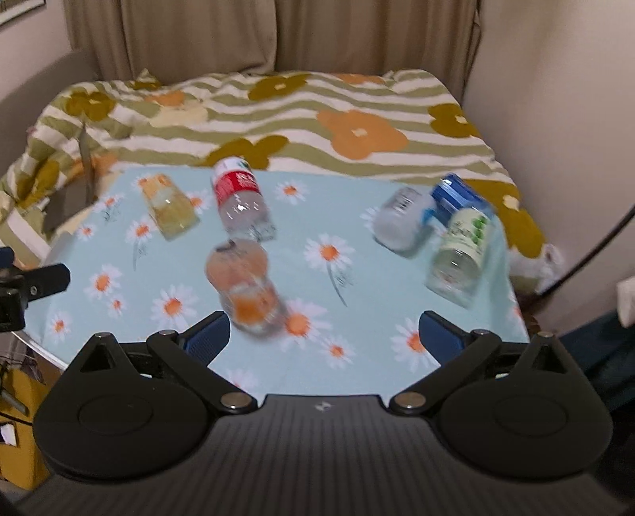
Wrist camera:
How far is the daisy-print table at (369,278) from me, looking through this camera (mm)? around 347 millimetres
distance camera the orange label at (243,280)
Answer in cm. around 24.6 centimetres
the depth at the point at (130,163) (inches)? around 32.0 inches
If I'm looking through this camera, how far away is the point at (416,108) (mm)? around 993 millimetres
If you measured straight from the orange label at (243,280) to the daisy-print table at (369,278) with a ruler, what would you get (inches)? around 6.3 inches
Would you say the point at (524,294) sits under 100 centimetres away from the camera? yes
